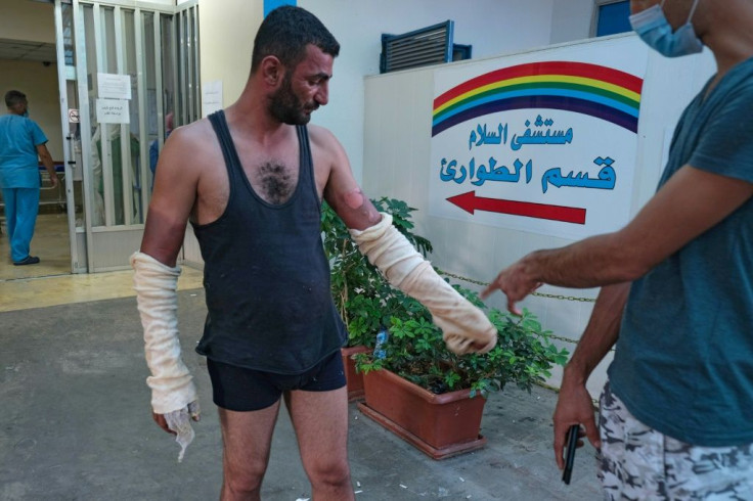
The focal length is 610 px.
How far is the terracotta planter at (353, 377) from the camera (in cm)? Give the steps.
Endpoints: (355, 346), (355, 401)
Real span ≈ 33.4 cm
Span in pixels = 401 − 346 = 55 px
Depth = focal length × real span / span in pixels = 610 × 33.4 / 55 = 370.4 cm
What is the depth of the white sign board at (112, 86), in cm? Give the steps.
Endpoints: (97, 86), (131, 86)
Real span ≈ 34.2 cm
Span in pixels = 131 − 97 = 34 px
Depth = focal length × real span / span in pixels = 610 × 34.2 / 34 = 613.6 cm
